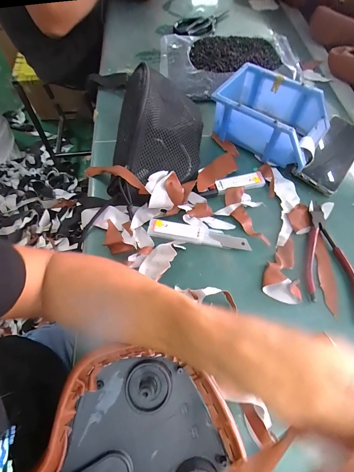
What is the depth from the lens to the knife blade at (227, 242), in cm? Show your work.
Edge pixels: (210, 237), (249, 245)
Real size parallel to the image plane ≈ 5.8 cm
Size in pixels = √((249 − 210)² + (245 − 237)²) = 40 px
Focal length ≈ 240 px
Depth = focal length × real size ÷ size in pixels = 240 × 5.8 ÷ 40 = 34.8 cm
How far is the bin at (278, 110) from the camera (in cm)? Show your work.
Edge pixels: (211, 94), (323, 136)
Real size parallel to the image plane ≈ 20.3 cm
Size in pixels = √((323 − 211)² + (136 − 94)²) = 120 px
Depth = focal length × real size ÷ size in pixels = 240 × 20.3 ÷ 120 = 40.6 cm
